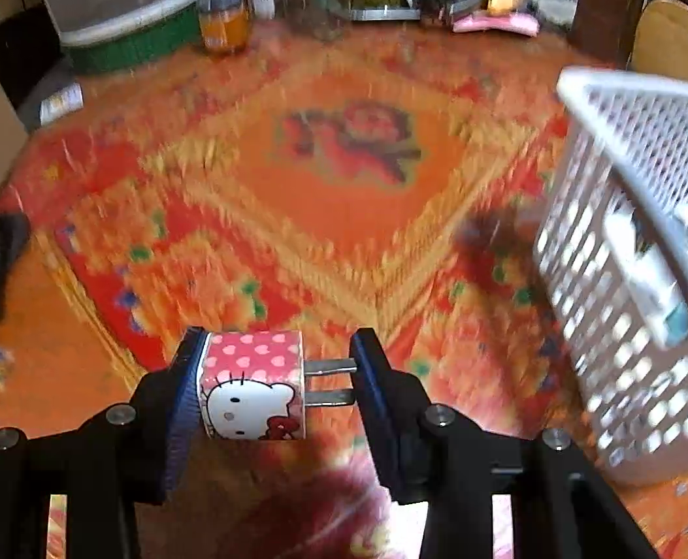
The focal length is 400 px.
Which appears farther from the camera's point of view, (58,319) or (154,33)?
(154,33)

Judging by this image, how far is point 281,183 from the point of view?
305mm

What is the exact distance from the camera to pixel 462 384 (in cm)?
21.9

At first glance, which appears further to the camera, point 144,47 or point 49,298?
point 144,47

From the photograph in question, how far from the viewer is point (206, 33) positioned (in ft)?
1.34

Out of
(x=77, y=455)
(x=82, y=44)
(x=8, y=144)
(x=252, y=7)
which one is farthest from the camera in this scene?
(x=252, y=7)

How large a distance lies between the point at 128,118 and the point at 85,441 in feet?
1.36

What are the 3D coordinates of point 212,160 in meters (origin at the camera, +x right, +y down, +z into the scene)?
(-0.112, -0.102, 0.322)

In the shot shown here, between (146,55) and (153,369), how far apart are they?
17.62 inches

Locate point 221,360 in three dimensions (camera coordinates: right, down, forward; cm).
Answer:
(-3.2, 2.3, 10.4)

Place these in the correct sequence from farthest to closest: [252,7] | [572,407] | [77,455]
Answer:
[252,7] > [572,407] > [77,455]

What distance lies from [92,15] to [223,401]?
0.55 metres

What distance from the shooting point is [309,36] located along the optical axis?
1.515 feet

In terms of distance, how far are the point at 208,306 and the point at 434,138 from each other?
0.776ft

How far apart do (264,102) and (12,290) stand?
300 mm

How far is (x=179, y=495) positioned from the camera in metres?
0.18

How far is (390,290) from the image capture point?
0.25 meters

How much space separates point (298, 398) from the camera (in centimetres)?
10.5

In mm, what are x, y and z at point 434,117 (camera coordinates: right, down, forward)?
(91, -151, 355)

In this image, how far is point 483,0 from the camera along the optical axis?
0.45 meters

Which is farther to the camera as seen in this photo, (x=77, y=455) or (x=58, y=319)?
(x=58, y=319)

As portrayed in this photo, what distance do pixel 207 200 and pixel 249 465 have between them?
20.0 centimetres

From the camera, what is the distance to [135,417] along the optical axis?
6.9 centimetres
